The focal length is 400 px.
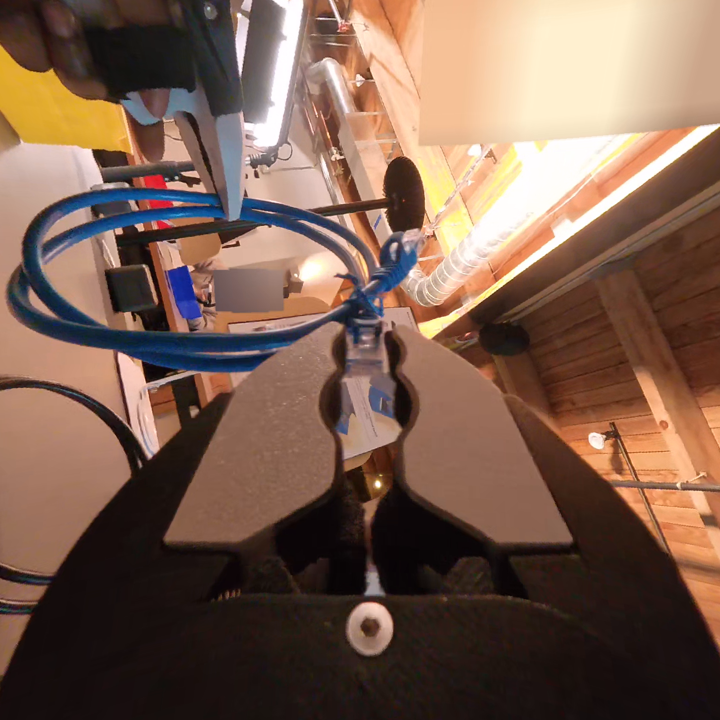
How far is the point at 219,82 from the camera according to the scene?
6.93 inches

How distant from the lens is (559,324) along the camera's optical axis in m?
3.25

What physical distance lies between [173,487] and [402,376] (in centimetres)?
5.6

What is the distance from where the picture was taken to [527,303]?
3.00 m

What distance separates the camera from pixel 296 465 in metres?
0.08

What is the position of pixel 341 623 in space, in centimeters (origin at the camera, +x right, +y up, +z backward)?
(-0.2, -3.3, -5.1)

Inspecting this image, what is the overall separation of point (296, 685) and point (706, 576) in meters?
3.77

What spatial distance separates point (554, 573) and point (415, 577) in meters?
0.10

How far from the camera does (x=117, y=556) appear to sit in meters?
0.06

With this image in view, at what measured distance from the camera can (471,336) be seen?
360.8cm

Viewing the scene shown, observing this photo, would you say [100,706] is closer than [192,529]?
Yes

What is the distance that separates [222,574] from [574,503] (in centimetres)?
5.9

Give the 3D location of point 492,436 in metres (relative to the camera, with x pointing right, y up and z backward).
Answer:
(0.028, -0.016, -0.084)

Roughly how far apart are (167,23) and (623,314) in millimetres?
2865

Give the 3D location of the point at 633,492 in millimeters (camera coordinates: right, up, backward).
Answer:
(2087, -1007, -2998)

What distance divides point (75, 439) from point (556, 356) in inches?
139.98

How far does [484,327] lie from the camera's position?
3.29 m

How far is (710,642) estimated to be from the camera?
52 mm

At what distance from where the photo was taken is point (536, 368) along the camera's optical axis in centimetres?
361.0
